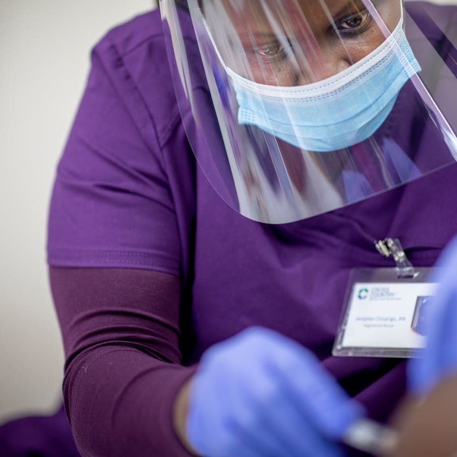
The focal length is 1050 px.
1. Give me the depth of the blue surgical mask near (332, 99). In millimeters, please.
about 801 millimeters
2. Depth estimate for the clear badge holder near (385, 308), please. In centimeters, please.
about 84.2 centimeters
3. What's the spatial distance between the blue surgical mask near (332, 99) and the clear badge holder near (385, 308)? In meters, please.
about 0.173 meters
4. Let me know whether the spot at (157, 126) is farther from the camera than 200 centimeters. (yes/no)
no
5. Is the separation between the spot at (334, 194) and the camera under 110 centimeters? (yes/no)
yes
